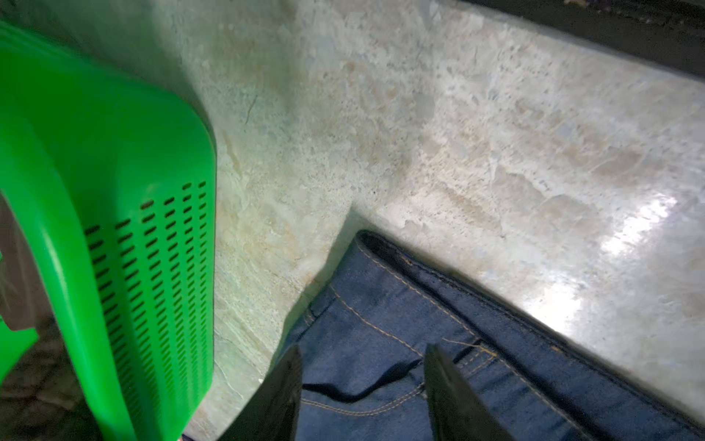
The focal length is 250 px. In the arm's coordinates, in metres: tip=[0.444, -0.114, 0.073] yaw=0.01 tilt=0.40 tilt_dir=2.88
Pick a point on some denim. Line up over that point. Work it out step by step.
Denim: pixel (387, 307)
Spot straight below the gripper: (393, 280)
Gap right in the picture ~ -0.003 m
Gap up in the picture ~ -0.018 m
Picture right, in the arm's axes = (cos(yaw), sin(yaw)) = (cos(0.01), sin(0.01)) = (1.000, 0.010)
Picture up, in the arm's axes = (-sin(yaw), cos(yaw)) = (-0.010, 1.000)
Move = gap right * picture right + gap up * picture up = -0.003 * (1.000, 0.010) + (-0.018) * (-0.010, 1.000) = (-0.003, -0.018) m
Target = tip + move = (0.444, -0.114) + (-0.003, -0.018) = (0.441, -0.132) m
Length of the move = sqrt((-0.003)**2 + (-0.018)**2) = 0.018 m
Lined up to begin with (within 0.02 m)? 0.018 < 0.02, so yes
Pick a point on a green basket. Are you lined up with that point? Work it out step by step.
Green basket: pixel (108, 155)
Spot straight below the gripper: (393, 280)
Gap right in the picture ~ -0.105 m
Gap up in the picture ~ 0.067 m
Picture right, in the arm's axes = (cos(yaw), sin(yaw)) = (cos(0.01), sin(0.01)) = (1.000, 0.010)
Picture up, in the arm's axes = (-sin(yaw), cos(yaw)) = (-0.010, 1.000)
Move = gap right * picture right + gap up * picture up = -0.105 * (1.000, 0.010) + 0.067 * (-0.010, 1.000) = (-0.106, 0.066) m
Target = tip + move = (0.444, -0.114) + (-0.106, 0.066) = (0.338, -0.048) m
Length of the move = sqrt((-0.106)**2 + 0.066**2) = 0.125 m
Lined up (within 0.02 m)? 0.125 >= 0.02, so no
